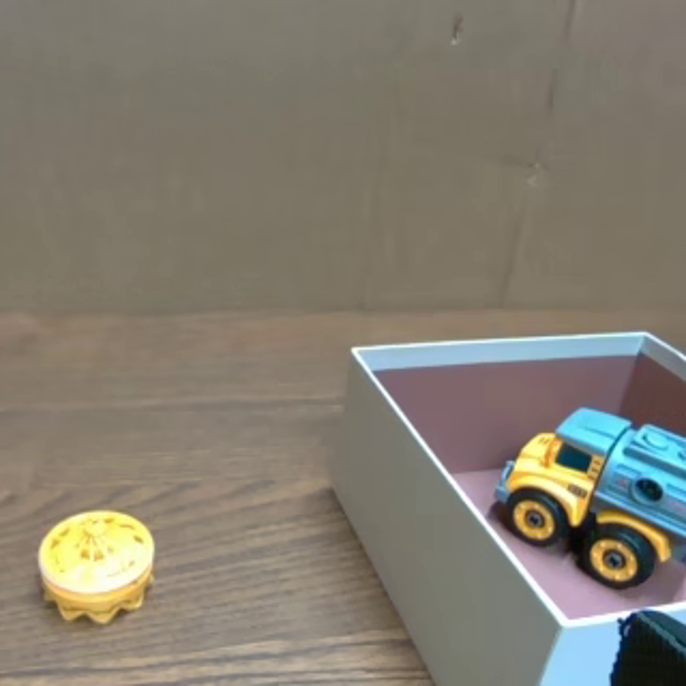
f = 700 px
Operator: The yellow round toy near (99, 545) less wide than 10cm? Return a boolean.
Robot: True
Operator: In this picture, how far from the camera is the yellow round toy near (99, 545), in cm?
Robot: The yellow round toy near (99, 545) has a depth from the camera of 31.7cm.
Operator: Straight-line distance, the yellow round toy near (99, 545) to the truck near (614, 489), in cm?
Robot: The distance of the yellow round toy near (99, 545) from the truck near (614, 489) is about 25.0cm.
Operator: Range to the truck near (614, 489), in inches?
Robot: The z-distance from the camera to the truck near (614, 489) is 13.6in.
